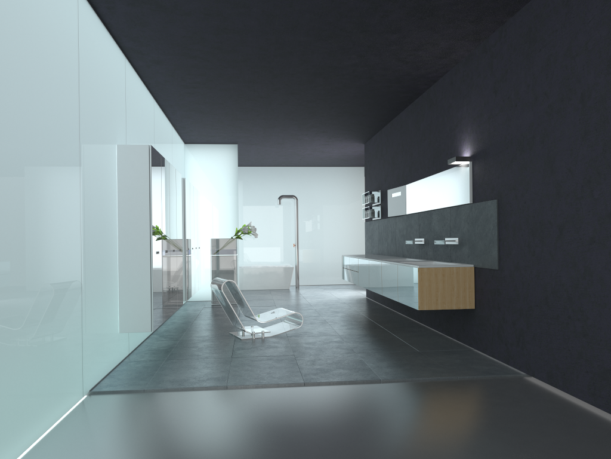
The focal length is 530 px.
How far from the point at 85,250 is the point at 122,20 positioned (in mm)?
2523

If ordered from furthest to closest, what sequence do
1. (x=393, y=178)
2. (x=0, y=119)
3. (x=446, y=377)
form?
(x=393, y=178)
(x=446, y=377)
(x=0, y=119)

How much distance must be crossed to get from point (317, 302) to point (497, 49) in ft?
24.0

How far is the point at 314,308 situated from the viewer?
36.2 ft

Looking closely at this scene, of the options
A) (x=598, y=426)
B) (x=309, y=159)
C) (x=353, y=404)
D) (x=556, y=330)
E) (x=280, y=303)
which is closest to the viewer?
(x=598, y=426)

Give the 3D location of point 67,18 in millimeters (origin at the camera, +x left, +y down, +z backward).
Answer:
(2068, -1935, -4600)

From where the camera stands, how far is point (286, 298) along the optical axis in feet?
42.9

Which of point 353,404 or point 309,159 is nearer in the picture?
point 353,404

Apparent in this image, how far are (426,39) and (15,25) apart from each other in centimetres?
447

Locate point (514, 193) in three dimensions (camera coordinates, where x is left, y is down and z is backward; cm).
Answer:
(-224, -51, -568)

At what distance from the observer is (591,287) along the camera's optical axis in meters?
4.41

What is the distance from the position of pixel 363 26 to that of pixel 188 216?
17.5ft

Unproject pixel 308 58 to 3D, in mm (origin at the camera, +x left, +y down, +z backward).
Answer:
(-35, -2376, -6887)

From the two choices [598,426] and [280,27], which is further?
[280,27]

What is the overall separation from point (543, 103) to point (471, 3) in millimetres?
1261

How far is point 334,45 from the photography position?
21.2 ft

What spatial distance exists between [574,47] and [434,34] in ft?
6.28

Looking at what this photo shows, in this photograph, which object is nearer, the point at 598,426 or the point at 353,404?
the point at 598,426

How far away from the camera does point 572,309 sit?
4677mm

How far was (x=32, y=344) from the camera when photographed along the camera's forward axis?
378cm

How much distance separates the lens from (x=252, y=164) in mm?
16311

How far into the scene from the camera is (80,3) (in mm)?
4965

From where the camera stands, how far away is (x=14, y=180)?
353 centimetres
